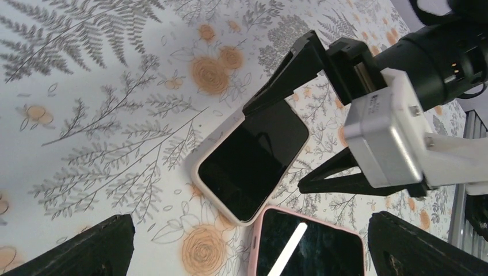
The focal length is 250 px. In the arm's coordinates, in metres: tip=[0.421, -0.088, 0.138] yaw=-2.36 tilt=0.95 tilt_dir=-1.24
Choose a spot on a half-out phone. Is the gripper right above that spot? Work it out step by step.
Half-out phone: pixel (237, 172)
Where the gripper would land: (166, 233)
Gap right in the picture ≈ 0.059 m
Gap up in the picture ≈ 0.054 m
Picture right, in the arm's axes = (cos(yaw), sin(yaw)) = (cos(-2.36), sin(-2.36)) = (-0.710, -0.704)
Picture up, in the arm's axes = (-sin(yaw), cos(yaw)) = (0.704, -0.710)
Move = gap right · picture right + gap up · picture up = 0.059 · (-0.710, -0.704) + 0.054 · (0.704, -0.710) = (-0.004, -0.080) m
Target = tip + move = (0.421, -0.088) + (-0.004, -0.080) = (0.417, -0.168) m
Distance to move = √((-0.004)² + (-0.080)²) = 0.080 m
Lined up (within 0.02 m)? 0.080 ≥ 0.02, so no
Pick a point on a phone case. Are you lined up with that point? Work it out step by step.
Phone case: pixel (258, 224)
Where the gripper would land: (166, 233)
Gap right in the picture ≈ 0.083 m
Gap up in the picture ≈ 0.008 m
Picture right, in the arm's axes = (cos(yaw), sin(yaw)) = (cos(-2.36), sin(-2.36)) = (-0.710, -0.704)
Picture up, in the arm's axes = (-sin(yaw), cos(yaw)) = (0.704, -0.710)
Move = gap right · picture right + gap up · picture up = 0.083 · (-0.710, -0.704) + 0.008 · (0.704, -0.710) = (-0.053, -0.064) m
Target = tip + move = (0.421, -0.088) + (-0.053, -0.064) = (0.368, -0.152) m
Distance to move = √((-0.053)² + (-0.064)²) = 0.083 m
Lined up (within 0.02 m)? 0.083 ≥ 0.02, so no
